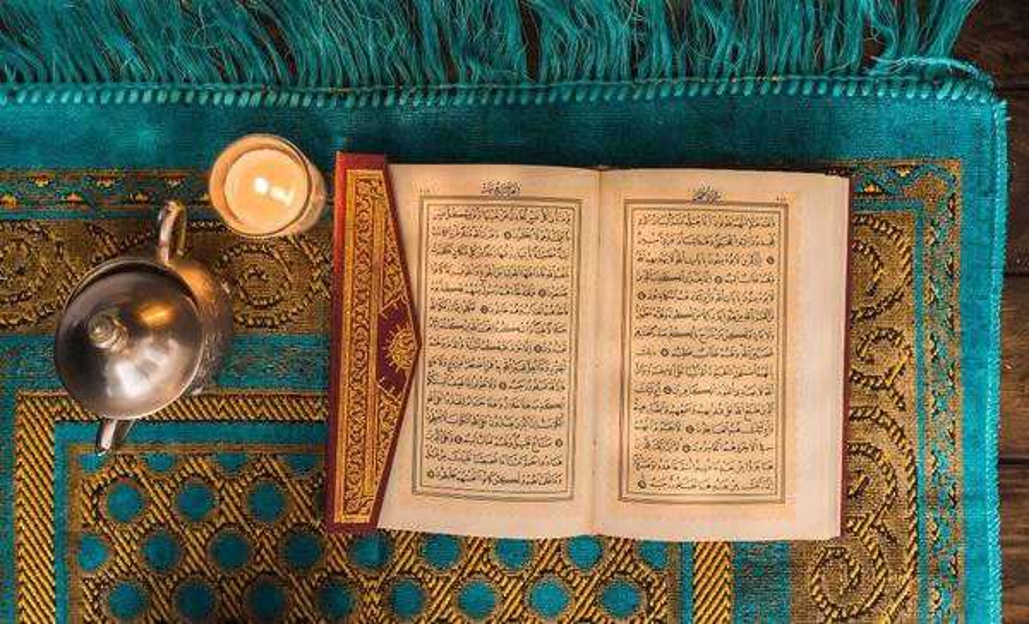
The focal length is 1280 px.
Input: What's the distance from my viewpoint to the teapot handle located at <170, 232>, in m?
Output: The camera is 0.787 metres from the teapot handle located at <170, 232>.
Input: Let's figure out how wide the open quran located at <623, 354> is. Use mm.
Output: 272 millimetres, roughly.
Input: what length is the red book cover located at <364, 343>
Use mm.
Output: Best guess, 243 millimetres.
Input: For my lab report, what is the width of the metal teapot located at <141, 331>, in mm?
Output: It's about 97 millimetres across.
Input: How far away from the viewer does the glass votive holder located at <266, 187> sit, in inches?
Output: The depth is 32.0 inches.
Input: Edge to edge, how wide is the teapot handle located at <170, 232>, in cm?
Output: 1.6 centimetres
